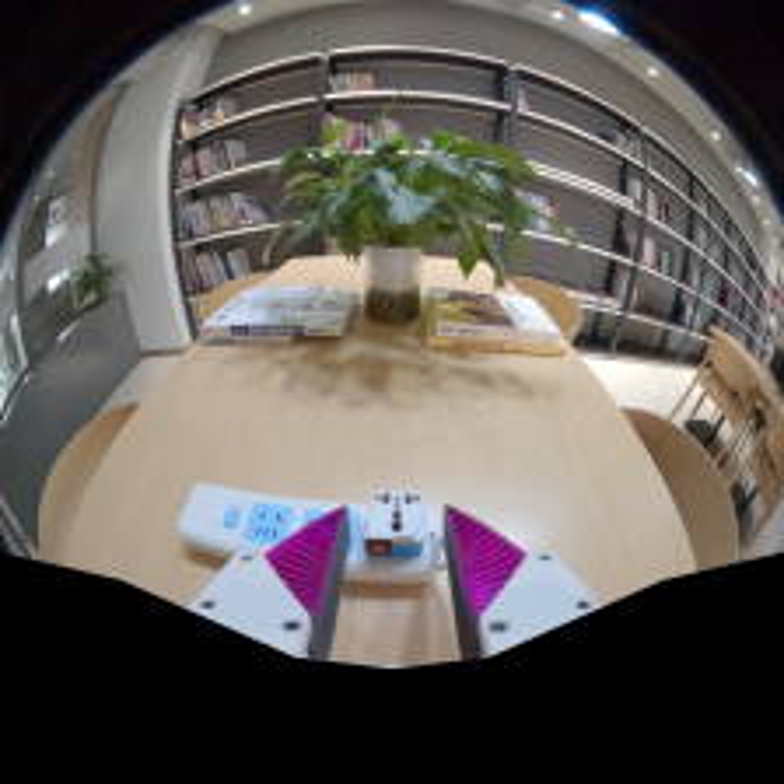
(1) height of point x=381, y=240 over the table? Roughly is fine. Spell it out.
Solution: Fourteen centimetres.
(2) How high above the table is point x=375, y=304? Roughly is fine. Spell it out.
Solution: Three centimetres.
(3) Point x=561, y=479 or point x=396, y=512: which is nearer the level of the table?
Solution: Point x=561, y=479.
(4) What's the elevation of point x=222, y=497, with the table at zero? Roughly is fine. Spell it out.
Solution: Three centimetres.
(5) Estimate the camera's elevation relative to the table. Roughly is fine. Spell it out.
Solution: Twenty-two centimetres.
